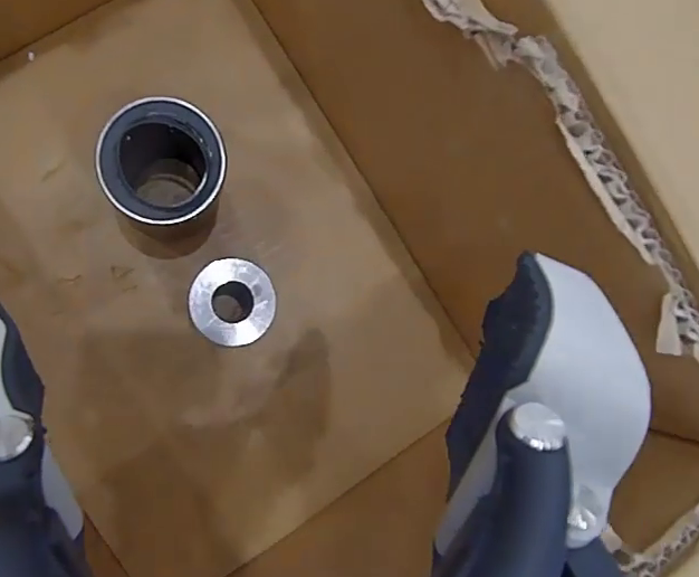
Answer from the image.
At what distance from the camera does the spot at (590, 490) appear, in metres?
Close to 0.083 metres.
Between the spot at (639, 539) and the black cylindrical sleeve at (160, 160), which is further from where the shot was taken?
The black cylindrical sleeve at (160, 160) is the farther one.
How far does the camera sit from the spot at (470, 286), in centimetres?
Around 26.5 centimetres.
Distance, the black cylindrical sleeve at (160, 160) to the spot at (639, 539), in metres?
Straight line: 0.225 metres.
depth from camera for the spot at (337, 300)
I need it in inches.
11.3 inches from the camera.
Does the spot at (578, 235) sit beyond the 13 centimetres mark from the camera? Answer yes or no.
yes
